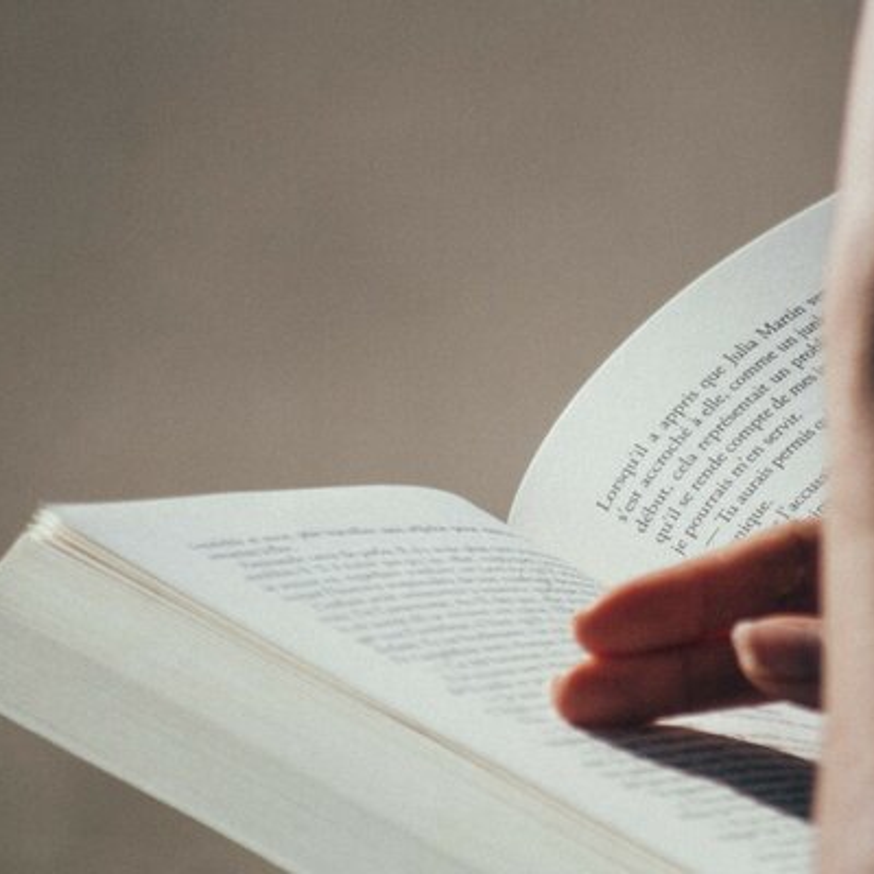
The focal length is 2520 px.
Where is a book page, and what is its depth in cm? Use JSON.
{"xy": [693, 420], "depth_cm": 52.4}
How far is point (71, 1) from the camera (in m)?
0.69
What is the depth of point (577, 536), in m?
0.52
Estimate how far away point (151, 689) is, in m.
0.40
